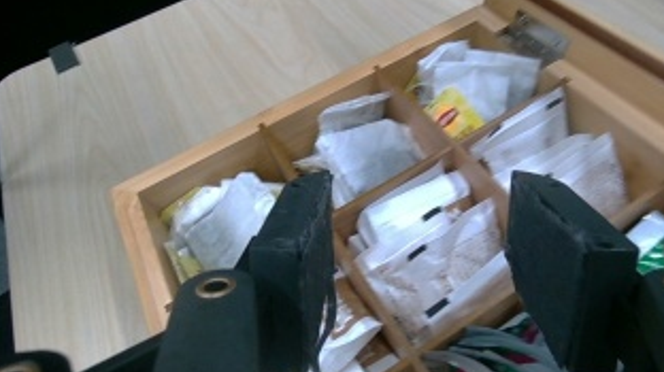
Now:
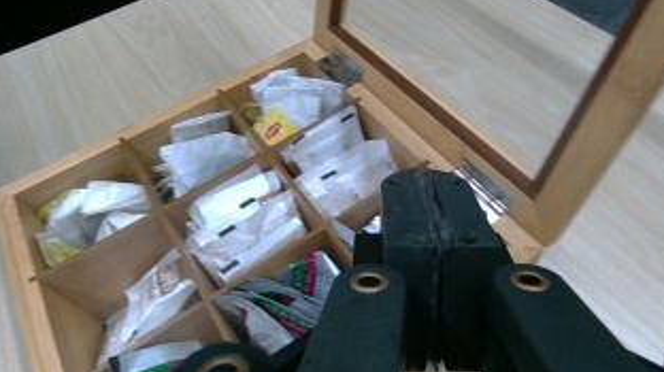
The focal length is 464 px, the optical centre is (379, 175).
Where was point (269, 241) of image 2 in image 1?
[486, 272]
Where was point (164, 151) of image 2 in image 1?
[324, 142]
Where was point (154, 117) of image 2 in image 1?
[299, 100]
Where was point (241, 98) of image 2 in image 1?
[402, 78]
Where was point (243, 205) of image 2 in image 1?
[426, 216]
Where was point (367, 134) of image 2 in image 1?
[573, 127]
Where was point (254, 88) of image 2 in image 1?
[422, 64]
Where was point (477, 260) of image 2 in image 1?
on the gripper
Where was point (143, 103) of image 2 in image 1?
[257, 86]
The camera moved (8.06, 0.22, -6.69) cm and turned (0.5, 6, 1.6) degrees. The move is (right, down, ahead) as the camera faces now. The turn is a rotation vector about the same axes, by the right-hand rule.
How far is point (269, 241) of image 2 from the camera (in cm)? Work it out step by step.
In image 1: (486, 272)
Lens distortion: small
With the camera's turn undone = (486, 272) rotated by (-0.5, -6, -1.6) degrees = (439, 272)
Shift in x = 439 - 269 = 170 px
Pixels from centre = 439 - 379 = 60 px
Depth = (focal length * move right - pixels from centre * move ahead) / shift = (464 * 8.06 - 60 * (-6.69)) / 170 = (3739.84 - (-401.4)) / 170 = 4141.24 / 170 = 24.4 cm
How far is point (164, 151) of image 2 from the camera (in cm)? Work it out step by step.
In image 1: (324, 142)
Lens distortion: small
With the camera's turn undone = (324, 142) rotated by (-0.5, -6, -1.6) degrees = (273, 148)
Shift in x = 273 - 164 = 109 px
Pixels from centre = 273 - 379 = -106 px
Depth = (focal length * move right - pixels from centre * move ahead) / shift = (464 * 8.06 - (-106) * (-6.69)) / 109 = (3739.84 - 709.14) / 109 = 3030.7 / 109 = 27.8 cm
